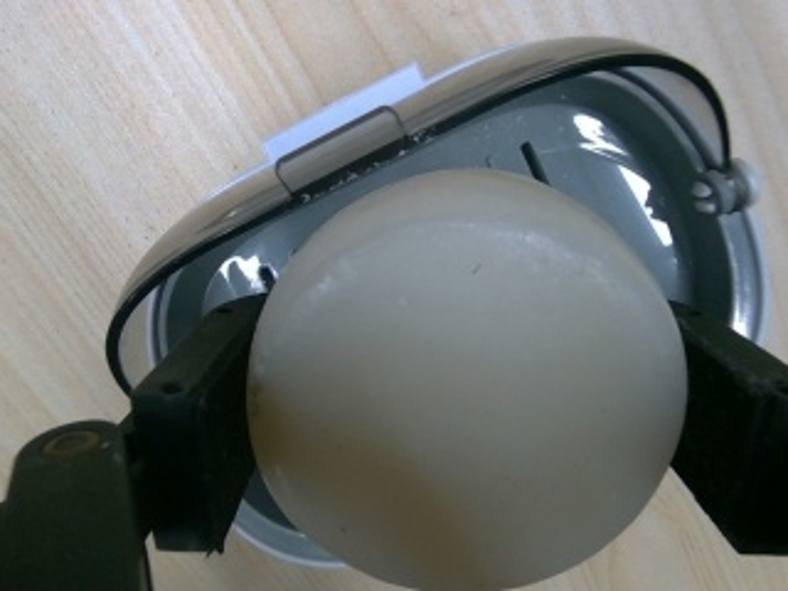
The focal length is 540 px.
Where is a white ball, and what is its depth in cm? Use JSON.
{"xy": [466, 400], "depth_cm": 7.3}
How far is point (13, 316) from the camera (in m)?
0.15
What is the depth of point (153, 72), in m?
0.14
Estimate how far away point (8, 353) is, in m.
0.16
